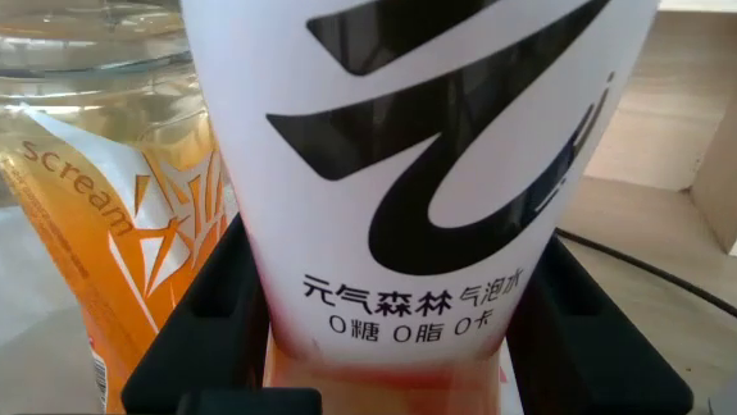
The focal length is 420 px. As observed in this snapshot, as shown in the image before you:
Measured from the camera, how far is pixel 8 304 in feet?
0.630

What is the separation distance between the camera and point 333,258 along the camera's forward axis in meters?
0.067

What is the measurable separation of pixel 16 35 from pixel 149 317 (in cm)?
8.6

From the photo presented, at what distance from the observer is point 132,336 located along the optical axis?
137 mm

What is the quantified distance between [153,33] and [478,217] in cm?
9.3

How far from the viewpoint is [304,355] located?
87 mm

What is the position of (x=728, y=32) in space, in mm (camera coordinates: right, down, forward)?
(265, -129, 322)

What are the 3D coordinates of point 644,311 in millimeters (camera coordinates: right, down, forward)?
(171, 65, 267)

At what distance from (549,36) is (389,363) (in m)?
0.063

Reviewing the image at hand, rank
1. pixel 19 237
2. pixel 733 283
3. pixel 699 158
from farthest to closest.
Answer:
pixel 699 158
pixel 733 283
pixel 19 237

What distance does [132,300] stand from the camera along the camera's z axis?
0.426ft

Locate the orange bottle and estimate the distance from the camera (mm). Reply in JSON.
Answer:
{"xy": [83, 233], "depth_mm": 115}

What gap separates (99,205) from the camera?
0.111 metres

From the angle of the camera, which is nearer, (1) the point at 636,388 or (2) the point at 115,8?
(1) the point at 636,388

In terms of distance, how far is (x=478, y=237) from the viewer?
0.214ft

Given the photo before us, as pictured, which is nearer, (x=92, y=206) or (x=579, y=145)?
(x=579, y=145)

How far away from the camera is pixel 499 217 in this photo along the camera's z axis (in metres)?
0.064
